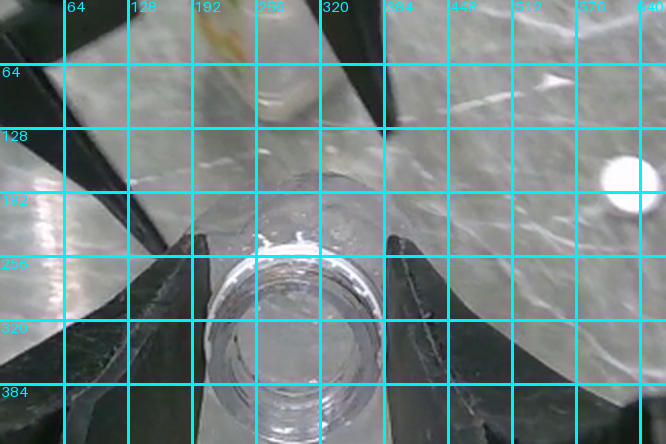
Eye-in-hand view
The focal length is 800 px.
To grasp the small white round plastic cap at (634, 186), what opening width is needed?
4.1cm
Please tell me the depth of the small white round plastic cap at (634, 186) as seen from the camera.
52.2cm
